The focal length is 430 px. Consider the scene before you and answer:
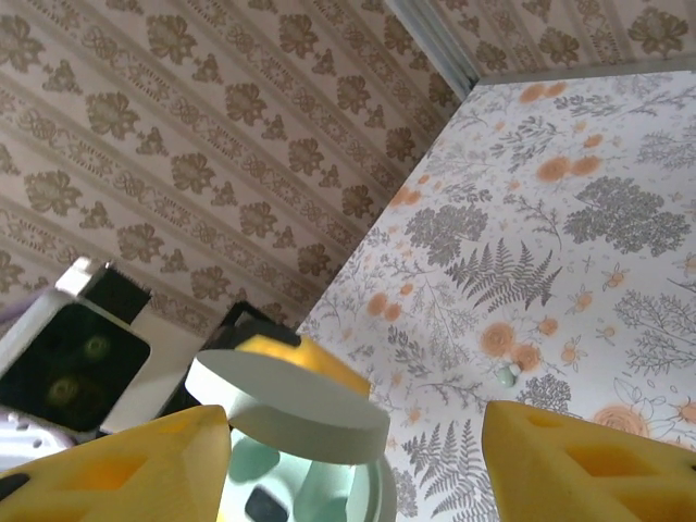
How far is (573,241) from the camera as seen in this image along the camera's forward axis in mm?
470

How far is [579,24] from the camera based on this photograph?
581 millimetres

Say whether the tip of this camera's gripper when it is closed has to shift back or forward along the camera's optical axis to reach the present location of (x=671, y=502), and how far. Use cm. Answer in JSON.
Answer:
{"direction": "back", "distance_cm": 3.5}

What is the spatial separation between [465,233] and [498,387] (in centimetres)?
23.1

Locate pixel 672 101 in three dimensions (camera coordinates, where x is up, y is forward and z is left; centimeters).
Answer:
(18.0, 47.5, -36.4)

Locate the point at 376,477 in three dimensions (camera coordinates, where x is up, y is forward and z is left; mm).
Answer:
(-53, 103, -6)

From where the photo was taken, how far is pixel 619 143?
496 millimetres

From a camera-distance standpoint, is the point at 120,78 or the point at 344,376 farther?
the point at 120,78

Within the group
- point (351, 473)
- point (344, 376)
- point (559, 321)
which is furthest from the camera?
point (559, 321)

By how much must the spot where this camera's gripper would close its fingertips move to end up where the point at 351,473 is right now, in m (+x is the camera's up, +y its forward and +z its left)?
(-0.017, 0.011, 0.001)

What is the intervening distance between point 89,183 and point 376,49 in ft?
1.726

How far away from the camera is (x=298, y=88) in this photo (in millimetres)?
719

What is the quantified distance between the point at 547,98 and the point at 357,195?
36.4cm

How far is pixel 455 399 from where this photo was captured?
47.0cm

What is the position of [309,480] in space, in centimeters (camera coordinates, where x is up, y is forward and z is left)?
(-5.6, 10.8, 1.1)

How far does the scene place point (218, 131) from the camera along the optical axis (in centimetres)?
68.4

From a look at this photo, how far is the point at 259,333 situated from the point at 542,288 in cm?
38.7

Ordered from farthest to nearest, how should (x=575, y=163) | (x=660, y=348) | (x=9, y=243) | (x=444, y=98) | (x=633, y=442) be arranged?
1. (x=444, y=98)
2. (x=9, y=243)
3. (x=575, y=163)
4. (x=660, y=348)
5. (x=633, y=442)

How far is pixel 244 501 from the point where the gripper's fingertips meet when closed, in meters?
0.044

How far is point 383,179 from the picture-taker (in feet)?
2.768

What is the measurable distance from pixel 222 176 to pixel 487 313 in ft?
1.559

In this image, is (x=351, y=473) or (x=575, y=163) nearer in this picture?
(x=351, y=473)

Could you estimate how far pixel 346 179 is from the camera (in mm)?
809

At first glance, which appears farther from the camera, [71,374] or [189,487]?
[71,374]

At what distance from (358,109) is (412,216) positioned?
0.769 ft

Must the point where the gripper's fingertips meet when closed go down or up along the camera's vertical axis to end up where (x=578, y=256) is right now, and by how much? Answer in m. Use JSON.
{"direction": "up", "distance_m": 0.041}

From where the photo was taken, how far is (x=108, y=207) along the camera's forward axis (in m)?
0.647
